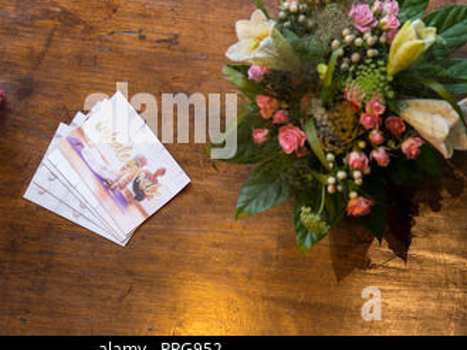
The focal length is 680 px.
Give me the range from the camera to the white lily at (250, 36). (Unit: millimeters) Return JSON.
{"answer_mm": 685}
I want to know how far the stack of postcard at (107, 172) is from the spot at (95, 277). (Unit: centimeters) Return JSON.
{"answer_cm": 12.9}
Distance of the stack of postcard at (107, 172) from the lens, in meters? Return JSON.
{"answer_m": 0.847}
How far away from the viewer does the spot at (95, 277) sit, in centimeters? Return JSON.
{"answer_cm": 83.2}
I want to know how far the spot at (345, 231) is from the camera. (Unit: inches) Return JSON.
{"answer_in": 31.9}
